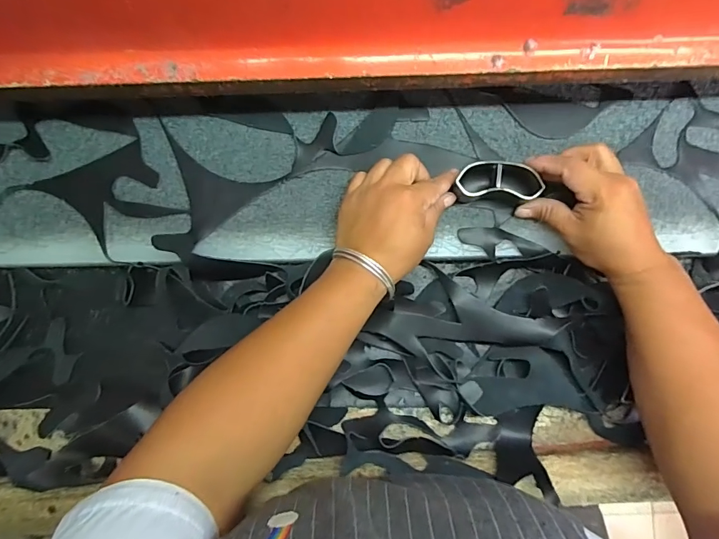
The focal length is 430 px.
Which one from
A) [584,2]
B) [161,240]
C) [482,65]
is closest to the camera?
[584,2]

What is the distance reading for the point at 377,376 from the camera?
42.4cm

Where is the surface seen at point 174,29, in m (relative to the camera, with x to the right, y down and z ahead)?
(-0.142, -0.184, 0.329)

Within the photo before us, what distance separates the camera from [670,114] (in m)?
0.433

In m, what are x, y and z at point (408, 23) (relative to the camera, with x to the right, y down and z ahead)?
(0.038, -0.188, 0.327)

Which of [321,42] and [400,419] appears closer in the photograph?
[321,42]

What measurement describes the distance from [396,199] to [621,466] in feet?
1.056

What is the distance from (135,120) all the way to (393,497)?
401 mm

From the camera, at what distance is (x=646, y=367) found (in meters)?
0.355

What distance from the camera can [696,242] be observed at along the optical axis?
1.391 ft

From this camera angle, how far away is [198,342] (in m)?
0.407

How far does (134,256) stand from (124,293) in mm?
42

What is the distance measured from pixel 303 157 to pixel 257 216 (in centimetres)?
7.4

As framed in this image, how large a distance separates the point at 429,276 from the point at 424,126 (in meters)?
0.152

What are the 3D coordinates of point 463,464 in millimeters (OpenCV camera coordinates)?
(97, 182, 399)

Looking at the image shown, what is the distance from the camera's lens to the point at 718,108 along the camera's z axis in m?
0.433

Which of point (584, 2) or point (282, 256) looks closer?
point (584, 2)

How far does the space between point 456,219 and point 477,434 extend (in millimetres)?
210

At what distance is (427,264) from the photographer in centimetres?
44.8

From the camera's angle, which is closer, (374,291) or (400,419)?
(374,291)

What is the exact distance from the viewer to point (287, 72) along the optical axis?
353mm

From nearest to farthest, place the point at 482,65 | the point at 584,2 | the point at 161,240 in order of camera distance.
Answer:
the point at 584,2 < the point at 482,65 < the point at 161,240

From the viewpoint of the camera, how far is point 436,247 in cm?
41.7
